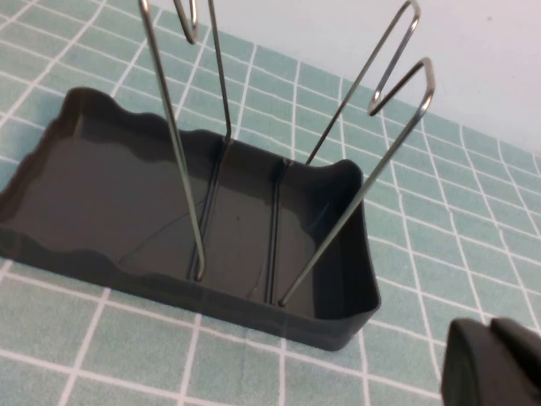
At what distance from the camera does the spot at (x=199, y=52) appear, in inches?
Roughly 20.5in.
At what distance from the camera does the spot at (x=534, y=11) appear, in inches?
Roughly 22.4in.
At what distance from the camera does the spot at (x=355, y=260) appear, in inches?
Roughly 13.8in.
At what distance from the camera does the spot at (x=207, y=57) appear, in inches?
Roughly 20.4in.
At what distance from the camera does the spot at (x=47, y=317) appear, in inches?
Roughly 10.3in.
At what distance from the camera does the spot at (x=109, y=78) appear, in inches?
Roughly 17.0in.
